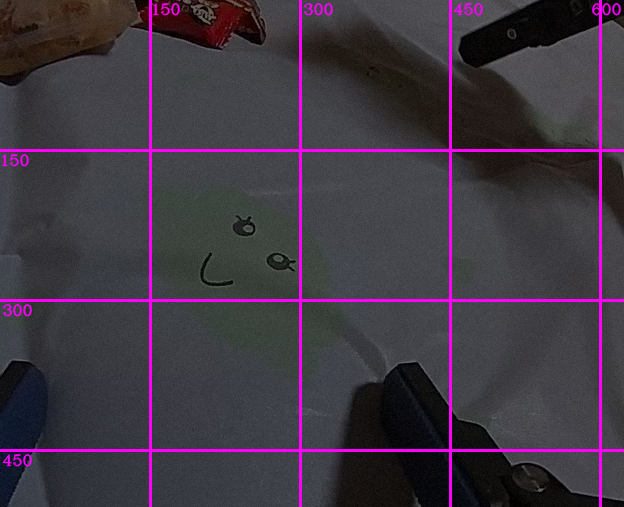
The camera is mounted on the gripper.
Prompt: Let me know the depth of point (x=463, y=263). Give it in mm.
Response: 164

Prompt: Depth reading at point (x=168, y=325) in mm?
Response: 119

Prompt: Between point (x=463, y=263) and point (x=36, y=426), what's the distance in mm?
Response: 131

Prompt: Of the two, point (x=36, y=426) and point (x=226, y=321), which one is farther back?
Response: point (x=226, y=321)

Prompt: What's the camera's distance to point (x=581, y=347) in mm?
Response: 155

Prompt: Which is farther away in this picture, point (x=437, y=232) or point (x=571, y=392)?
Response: point (x=437, y=232)

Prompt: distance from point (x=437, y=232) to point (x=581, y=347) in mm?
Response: 63

